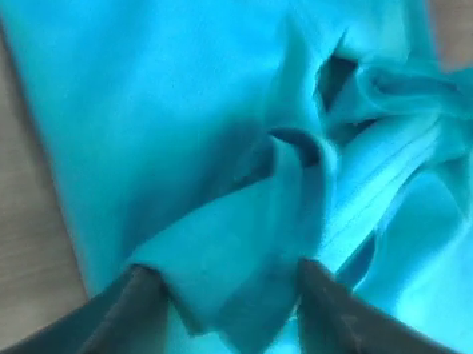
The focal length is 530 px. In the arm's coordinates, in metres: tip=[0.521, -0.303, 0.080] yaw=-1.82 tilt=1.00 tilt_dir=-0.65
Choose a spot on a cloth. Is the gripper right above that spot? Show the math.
Cloth: pixel (247, 111)
Going straight down, the gripper lands at: (229, 264)
Gap right in the picture ≈ 0.028 m
Gap up in the picture ≈ 0.052 m
Picture right, in the arm's axes = (cos(yaw), sin(yaw)) = (cos(-1.82), sin(-1.82)) = (-0.247, -0.969)
Picture up, in the arm's axes = (-sin(yaw), cos(yaw)) = (0.969, -0.247)
Move = gap right × picture right + gap up × picture up = 0.028 × (-0.247, -0.969) + 0.052 × (0.969, -0.247) = (0.043, -0.040) m
New position = tip + move = (0.521, -0.303) + (0.043, -0.040) = (0.564, -0.343) m
Distance to move = √(0.043² + (-0.040)²) = 0.059 m
Lined up (within 0.02 m)? 0.059 ≥ 0.02, so no
